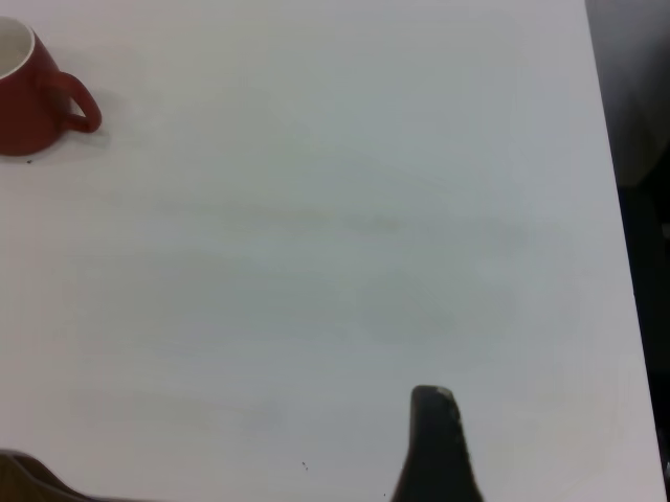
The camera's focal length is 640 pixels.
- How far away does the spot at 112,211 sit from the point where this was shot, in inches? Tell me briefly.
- Relative to the camera, the spot at 112,211 sits at a depth of 21.2in.
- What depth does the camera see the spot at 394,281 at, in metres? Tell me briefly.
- The estimated depth of the spot at 394,281 from the camera is 0.515m.
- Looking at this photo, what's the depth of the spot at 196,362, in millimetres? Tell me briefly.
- Seen from the camera, the spot at 196,362 lies at a depth of 477mm.
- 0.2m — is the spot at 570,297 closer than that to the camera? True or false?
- False.
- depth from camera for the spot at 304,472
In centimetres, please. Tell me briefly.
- The distance from the camera to the spot at 304,472 is 44.2cm.
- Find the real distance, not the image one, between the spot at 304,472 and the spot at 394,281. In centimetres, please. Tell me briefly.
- The distance from the spot at 304,472 to the spot at 394,281 is 16.4cm.
